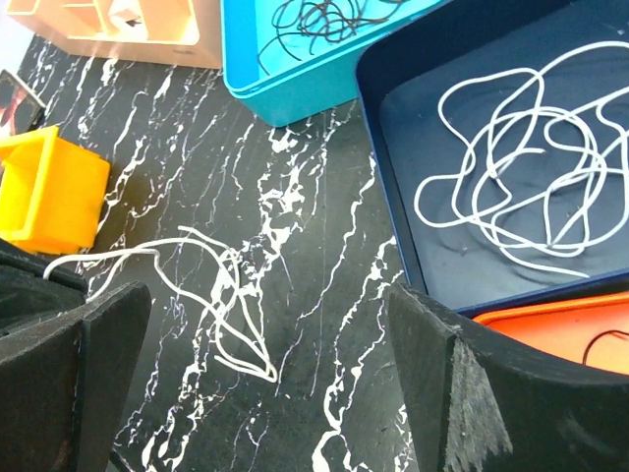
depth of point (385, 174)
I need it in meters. 0.276m.
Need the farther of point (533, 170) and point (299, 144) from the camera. Point (299, 144).
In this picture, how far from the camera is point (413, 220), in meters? 0.299m.
